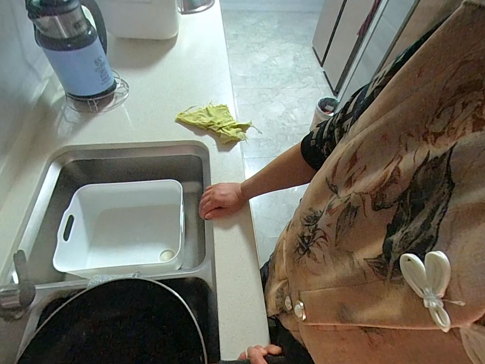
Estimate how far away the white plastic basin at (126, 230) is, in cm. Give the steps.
Endpoints: (57, 230), (184, 230)
True size ≈ 36.2 cm
Size in pixels = 184 − 57 = 127 px
Focal length ≈ 250 px
Distance = focal length × true size ÷ size in pixels = 250 × 36.2 ÷ 127 = 71.3 cm
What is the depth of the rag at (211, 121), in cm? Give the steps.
Endpoints: (182, 111), (245, 140)
True size ≈ 22.2 cm
Size in pixels = √((245 − 182)² + (140 − 111)²) = 69 px
Distance = focal length × true size ÷ size in pixels = 250 × 22.2 ÷ 69 = 80.4 cm
